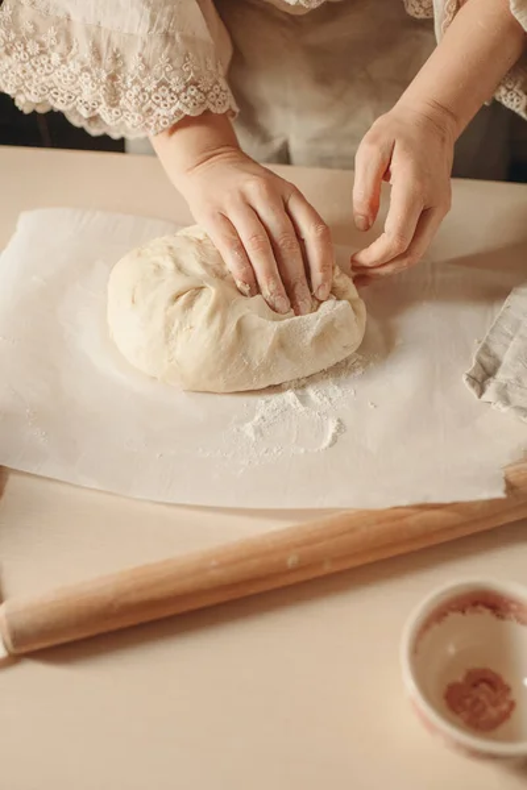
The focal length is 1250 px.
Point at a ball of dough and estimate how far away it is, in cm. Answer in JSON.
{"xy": [219, 321], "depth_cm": 107.4}
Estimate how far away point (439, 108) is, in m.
1.151
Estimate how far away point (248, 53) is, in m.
1.318
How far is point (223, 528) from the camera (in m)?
0.988
